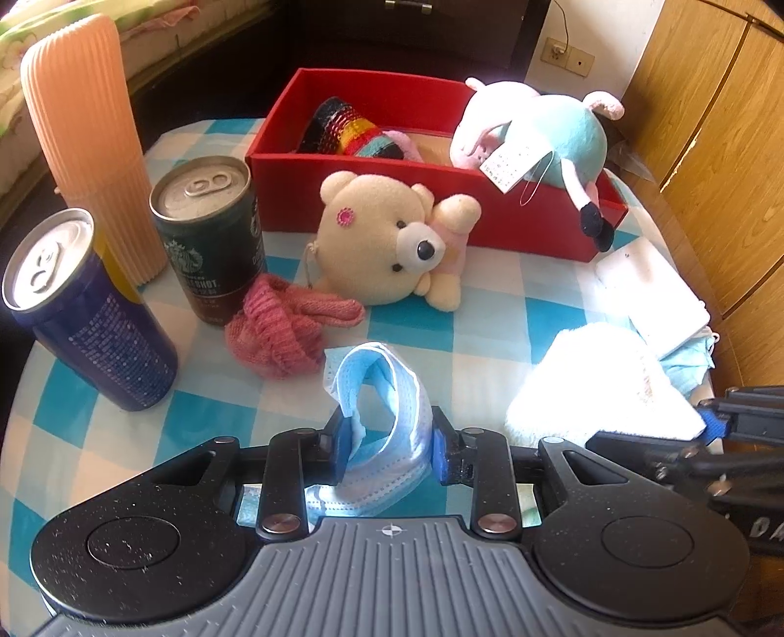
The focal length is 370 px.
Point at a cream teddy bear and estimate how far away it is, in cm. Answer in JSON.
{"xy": [382, 244], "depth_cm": 20.0}
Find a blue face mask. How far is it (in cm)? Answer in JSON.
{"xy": [385, 470], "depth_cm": 11.2}
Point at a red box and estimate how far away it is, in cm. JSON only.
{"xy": [396, 100], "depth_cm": 32.8}
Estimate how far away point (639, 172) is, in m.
0.807
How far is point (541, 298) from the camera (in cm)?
26.0
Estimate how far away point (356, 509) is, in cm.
11.1
